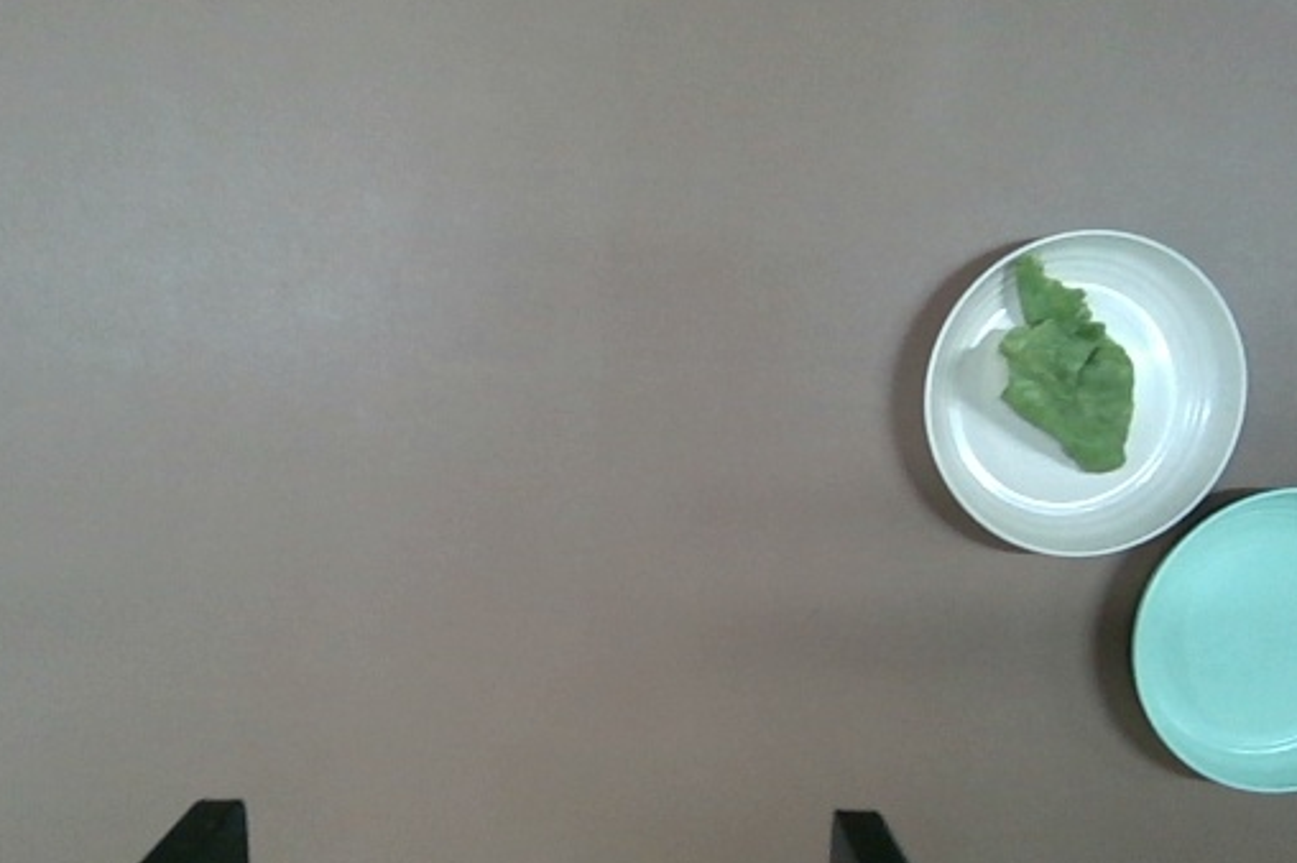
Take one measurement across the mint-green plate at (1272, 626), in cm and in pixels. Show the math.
Physical size ≈ 19.6 cm
Edges: (1271, 491), (1271, 790)
Apparent size = 790 - 491 = 299 px
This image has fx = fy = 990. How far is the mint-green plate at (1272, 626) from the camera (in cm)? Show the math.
Depth = focal length * physical size / apparent size = 990 * 19.6 / 299 = 64.9 cm
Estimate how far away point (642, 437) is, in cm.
61.8
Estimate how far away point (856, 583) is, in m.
0.63
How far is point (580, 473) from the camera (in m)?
0.62
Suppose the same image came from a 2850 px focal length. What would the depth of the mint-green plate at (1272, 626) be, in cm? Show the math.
Depth = focal length * physical size / apparent size = 2850 * 19.6 / 299 = 186.8 cm
